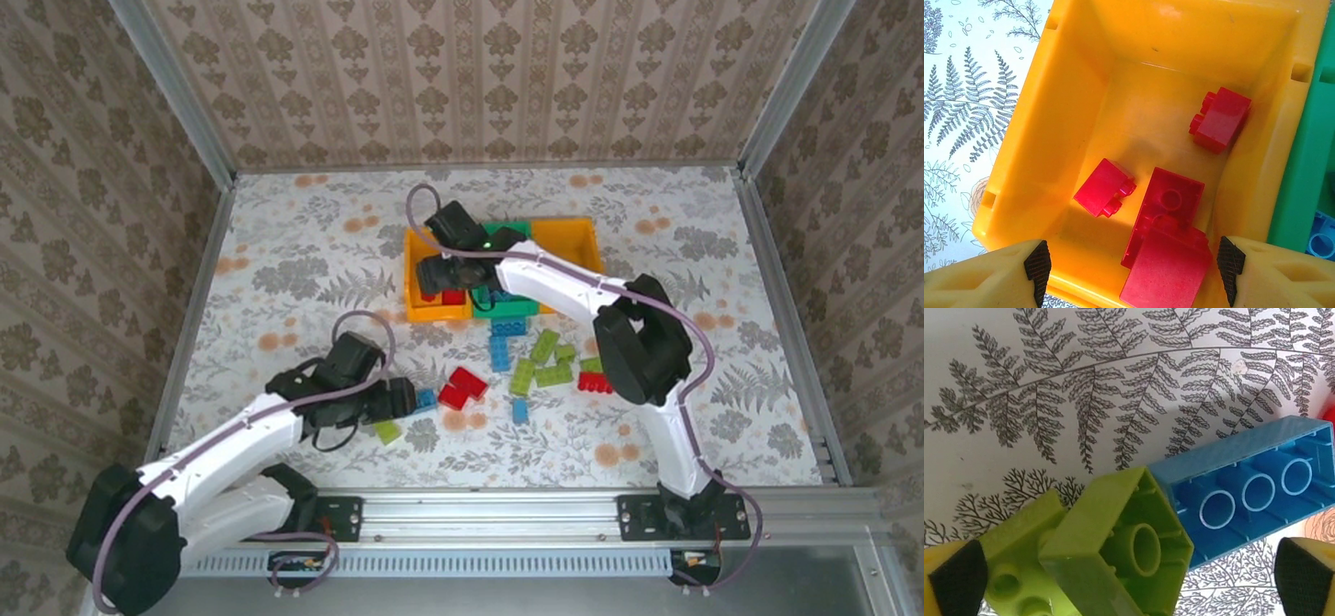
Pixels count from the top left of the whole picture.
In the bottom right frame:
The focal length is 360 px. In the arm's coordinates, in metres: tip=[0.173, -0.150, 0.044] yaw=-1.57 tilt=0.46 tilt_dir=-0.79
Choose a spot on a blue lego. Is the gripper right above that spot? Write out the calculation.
Blue lego: at (1253, 488)
Spot straight below the gripper: (1129, 555)
Gap right in the image ≈ 0.052 m
Gap up in the image ≈ 0.007 m
Image right, in the arm's axes = (cos(yaw), sin(yaw)) = (cos(-1.57), sin(-1.57)) = (0.001, -1.000)
Image up, in the arm's axes = (-sin(yaw), cos(yaw)) = (1.000, 0.001)
Move = gap right · image right + gap up · image up = 0.052 · (0.001, -1.000) + 0.007 · (1.000, 0.001) = (0.007, -0.052) m
Target = tip + move = (0.173, -0.150) + (0.007, -0.052) = (0.180, -0.202) m
Length of the move = √(0.007² + (-0.052)²) = 0.052 m
Lined up (within 0.02 m)? 0.052 ≥ 0.02, so no
